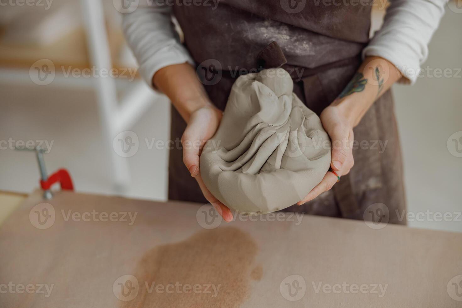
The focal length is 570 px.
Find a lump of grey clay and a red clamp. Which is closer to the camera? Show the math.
Lump of grey clay: at (265, 146), depth ~ 84.5 cm
Red clamp: at (58, 178), depth ~ 105.6 cm
Comparison: 84.5 < 105.6
Closer to the camera: lump of grey clay
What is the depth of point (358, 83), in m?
0.941
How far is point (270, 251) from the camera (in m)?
0.914
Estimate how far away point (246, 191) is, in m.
0.795
